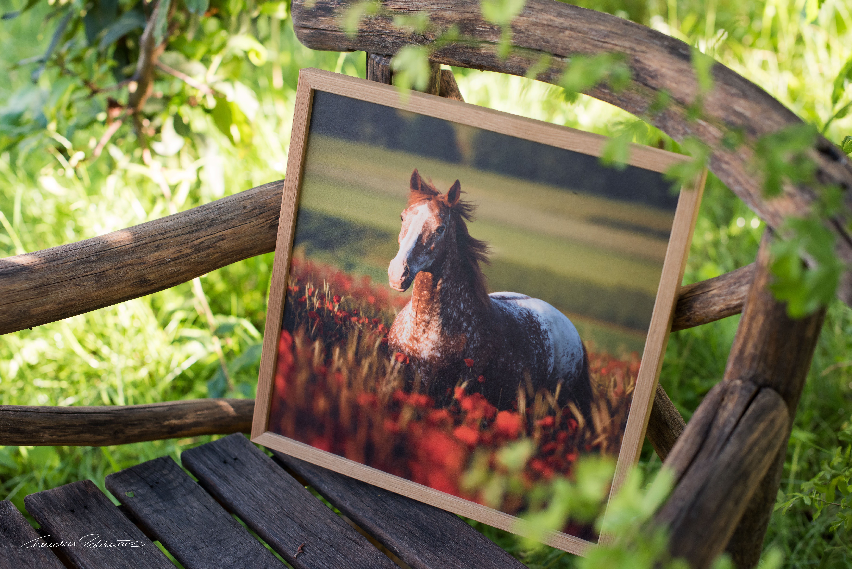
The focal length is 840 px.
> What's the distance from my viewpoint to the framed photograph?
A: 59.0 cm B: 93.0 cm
B
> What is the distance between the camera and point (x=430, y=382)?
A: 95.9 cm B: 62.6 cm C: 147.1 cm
A
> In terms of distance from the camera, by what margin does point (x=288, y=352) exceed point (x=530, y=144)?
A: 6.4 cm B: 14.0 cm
B
